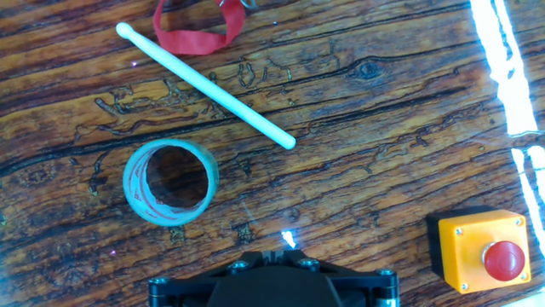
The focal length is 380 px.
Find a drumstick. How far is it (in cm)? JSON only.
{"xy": [159, 55], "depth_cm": 41.9}
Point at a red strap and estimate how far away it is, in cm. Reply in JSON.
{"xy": [182, 42], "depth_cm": 41.7}
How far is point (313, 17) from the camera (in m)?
0.435
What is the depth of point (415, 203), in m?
0.456
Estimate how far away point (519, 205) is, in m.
0.463
